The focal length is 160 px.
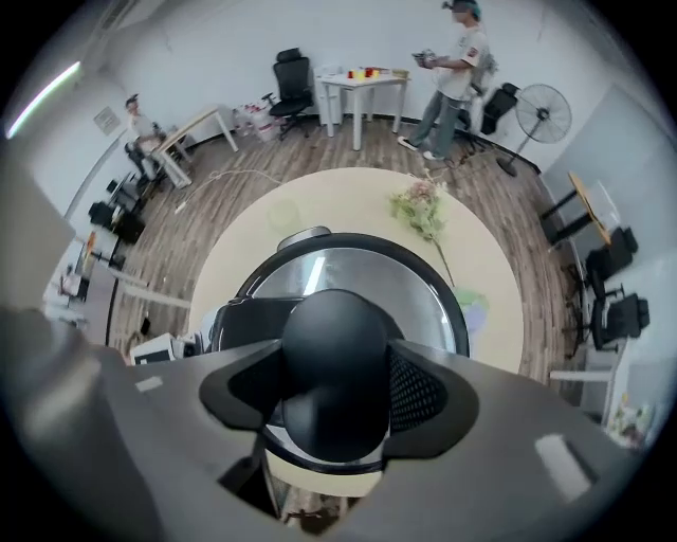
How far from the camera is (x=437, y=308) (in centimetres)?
12.5

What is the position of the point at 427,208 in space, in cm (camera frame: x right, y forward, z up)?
(23.9, 37.8, 15.2)

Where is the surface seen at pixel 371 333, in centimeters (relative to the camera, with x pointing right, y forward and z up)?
(1.9, 8.5, -3.9)

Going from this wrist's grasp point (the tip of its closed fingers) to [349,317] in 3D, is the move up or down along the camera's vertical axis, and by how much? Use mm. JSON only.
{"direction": "up", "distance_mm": 24}

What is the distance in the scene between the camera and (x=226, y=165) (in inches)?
75.80

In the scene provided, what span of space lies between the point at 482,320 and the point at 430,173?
1.836 metres

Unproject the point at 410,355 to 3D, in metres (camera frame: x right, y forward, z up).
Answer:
(0.041, 0.079, -0.051)

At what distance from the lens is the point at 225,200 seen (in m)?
1.630

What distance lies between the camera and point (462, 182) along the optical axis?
1.423 meters

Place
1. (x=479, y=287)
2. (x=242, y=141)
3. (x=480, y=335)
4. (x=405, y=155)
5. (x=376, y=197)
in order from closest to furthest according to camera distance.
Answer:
(x=480, y=335) < (x=479, y=287) < (x=376, y=197) < (x=405, y=155) < (x=242, y=141)

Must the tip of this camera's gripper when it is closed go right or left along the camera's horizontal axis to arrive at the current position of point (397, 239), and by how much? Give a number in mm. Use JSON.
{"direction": "right", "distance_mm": 166}

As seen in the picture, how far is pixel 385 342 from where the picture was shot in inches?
3.40

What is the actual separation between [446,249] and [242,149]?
10.124ft

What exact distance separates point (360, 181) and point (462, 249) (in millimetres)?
387

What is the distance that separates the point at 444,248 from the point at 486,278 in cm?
15.2

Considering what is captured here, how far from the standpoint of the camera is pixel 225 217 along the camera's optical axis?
1.531 m

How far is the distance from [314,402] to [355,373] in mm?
36

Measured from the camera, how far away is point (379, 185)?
49.2 centimetres

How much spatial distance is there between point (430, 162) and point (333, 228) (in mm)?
1927

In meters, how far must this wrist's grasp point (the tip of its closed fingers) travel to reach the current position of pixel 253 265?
0.396

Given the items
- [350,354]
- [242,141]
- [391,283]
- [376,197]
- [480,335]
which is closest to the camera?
[350,354]

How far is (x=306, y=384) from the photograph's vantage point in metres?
0.084

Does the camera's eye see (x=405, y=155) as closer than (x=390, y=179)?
No

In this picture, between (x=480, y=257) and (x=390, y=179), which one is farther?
(x=390, y=179)

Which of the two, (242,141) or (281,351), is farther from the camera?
(242,141)

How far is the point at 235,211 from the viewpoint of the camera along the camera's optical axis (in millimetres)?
1543

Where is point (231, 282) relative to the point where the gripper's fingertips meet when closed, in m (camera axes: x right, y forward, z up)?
(-0.301, 0.304, 0.004)
